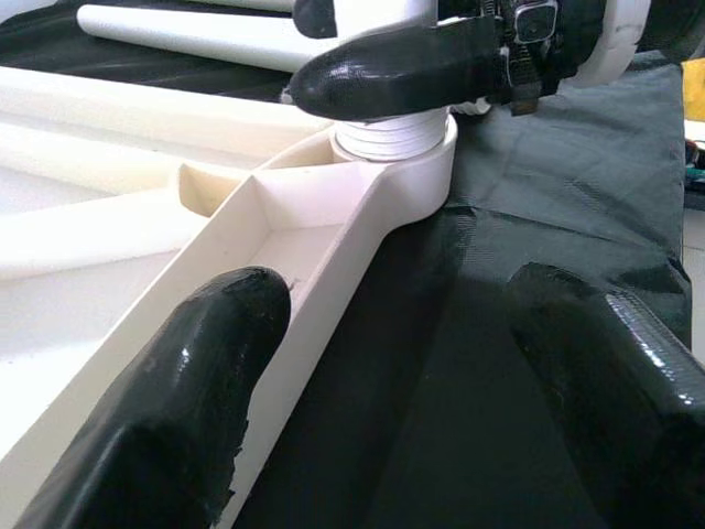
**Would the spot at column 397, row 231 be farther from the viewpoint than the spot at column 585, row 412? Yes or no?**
Yes.

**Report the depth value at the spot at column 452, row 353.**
17.0cm.

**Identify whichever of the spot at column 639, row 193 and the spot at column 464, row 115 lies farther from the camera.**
The spot at column 464, row 115.

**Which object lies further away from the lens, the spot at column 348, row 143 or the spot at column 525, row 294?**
The spot at column 348, row 143.

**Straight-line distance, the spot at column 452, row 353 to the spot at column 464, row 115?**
17.5cm.

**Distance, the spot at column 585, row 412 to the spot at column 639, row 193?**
18.9cm.

